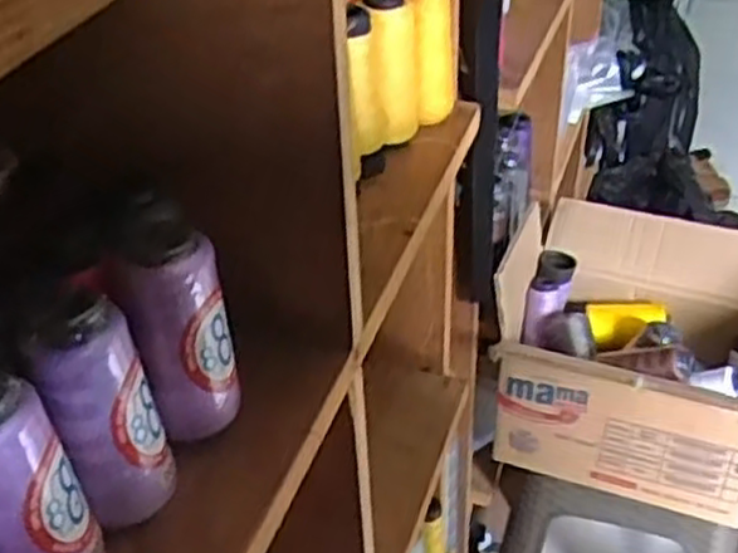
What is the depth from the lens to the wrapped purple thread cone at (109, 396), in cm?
41.9
